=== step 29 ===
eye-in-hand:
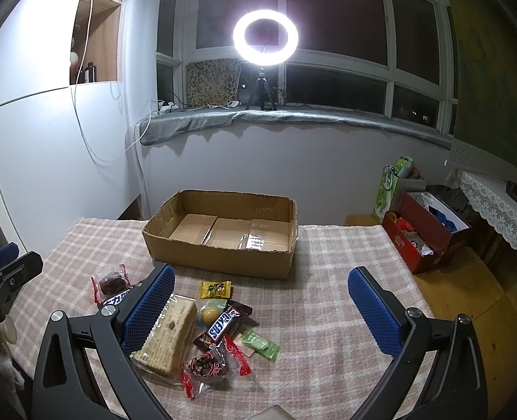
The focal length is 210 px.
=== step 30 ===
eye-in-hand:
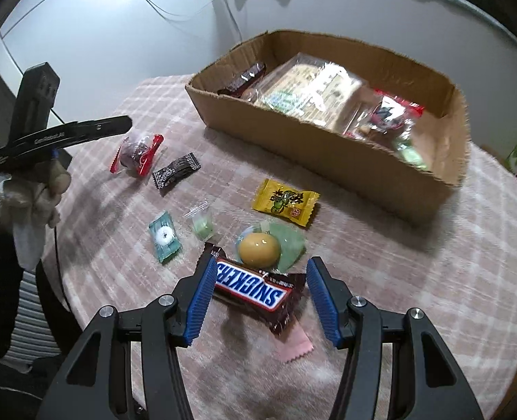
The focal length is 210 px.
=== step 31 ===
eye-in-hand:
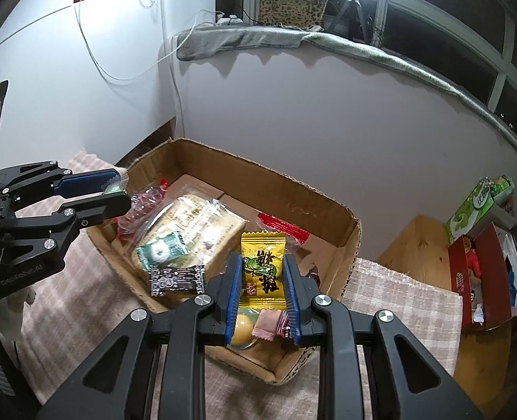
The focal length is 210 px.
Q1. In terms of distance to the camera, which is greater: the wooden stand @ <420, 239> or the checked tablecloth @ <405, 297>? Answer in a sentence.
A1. The more distant is the wooden stand.

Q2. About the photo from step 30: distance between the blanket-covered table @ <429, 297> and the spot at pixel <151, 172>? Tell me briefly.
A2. 30.4 centimeters

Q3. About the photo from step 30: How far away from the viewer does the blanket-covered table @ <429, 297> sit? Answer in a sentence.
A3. The camera is 11.0 centimeters from the blanket-covered table @ <429, 297>.

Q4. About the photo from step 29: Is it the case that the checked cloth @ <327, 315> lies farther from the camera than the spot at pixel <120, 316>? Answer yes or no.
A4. yes

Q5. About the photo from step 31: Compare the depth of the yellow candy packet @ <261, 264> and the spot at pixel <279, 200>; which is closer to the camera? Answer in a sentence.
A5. The yellow candy packet @ <261, 264> is closest.

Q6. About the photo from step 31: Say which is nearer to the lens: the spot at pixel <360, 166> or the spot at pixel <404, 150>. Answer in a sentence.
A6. That would be the spot at pixel <404, 150>.

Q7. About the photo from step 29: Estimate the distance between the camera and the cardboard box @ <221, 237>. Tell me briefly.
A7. Roughly 41.4 centimeters from the viewpoint.

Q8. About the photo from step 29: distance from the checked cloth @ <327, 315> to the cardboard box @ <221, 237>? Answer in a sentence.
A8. The distance is about 24.9 centimeters.

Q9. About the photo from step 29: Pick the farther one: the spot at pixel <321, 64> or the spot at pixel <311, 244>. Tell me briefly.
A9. Farther: the spot at pixel <321, 64>

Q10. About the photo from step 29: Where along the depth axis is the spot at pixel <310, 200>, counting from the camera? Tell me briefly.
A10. Approximately 89.1 centimeters.

